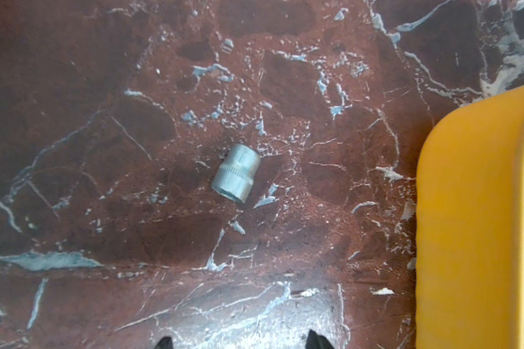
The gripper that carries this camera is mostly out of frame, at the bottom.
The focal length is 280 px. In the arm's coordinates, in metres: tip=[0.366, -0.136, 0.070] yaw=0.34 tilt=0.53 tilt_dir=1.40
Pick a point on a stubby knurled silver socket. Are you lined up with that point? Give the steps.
Stubby knurled silver socket: at (236, 174)
Going straight down, the gripper lands at: (214, 292)
Offset right in the picture ~ 0.007 m
Offset up in the picture ~ 0.057 m
Picture right, in the arm's axes = (cos(yaw), sin(yaw)) = (cos(0.34), sin(0.34)) = (0.943, 0.333)
Picture up, in the arm's axes = (-sin(yaw), cos(yaw)) = (-0.333, 0.943)
Move = offset right * picture right + offset up * picture up = 0.007 * (0.943, 0.333) + 0.057 * (-0.333, 0.943) = (-0.012, 0.056) m
Goal = tip + move = (0.366, -0.136) + (-0.012, 0.056) = (0.354, -0.080) m
Length of the move = sqrt((-0.012)**2 + 0.056**2) = 0.057 m
Lined up (within 0.02 m)? 0.057 >= 0.02, so no
